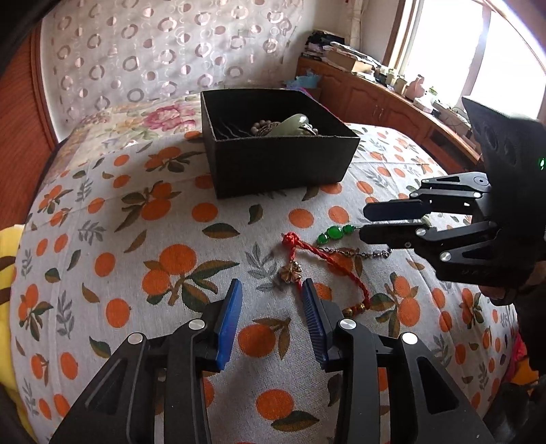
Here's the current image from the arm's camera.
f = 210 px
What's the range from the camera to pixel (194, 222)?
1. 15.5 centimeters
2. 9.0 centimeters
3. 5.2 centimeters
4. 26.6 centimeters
1
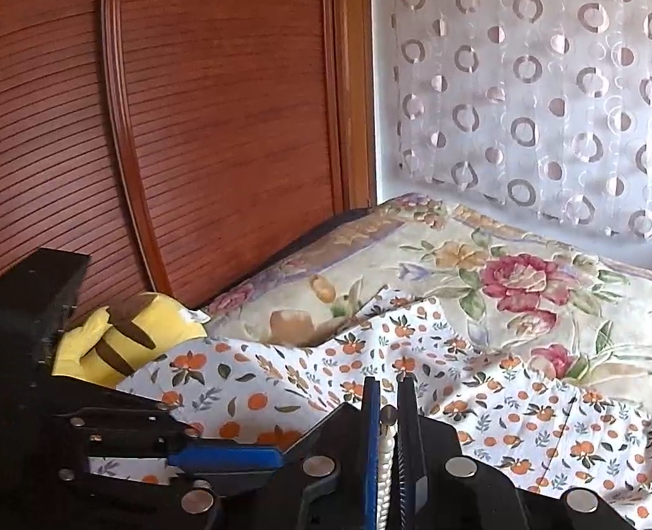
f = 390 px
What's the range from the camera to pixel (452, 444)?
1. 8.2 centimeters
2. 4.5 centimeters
1
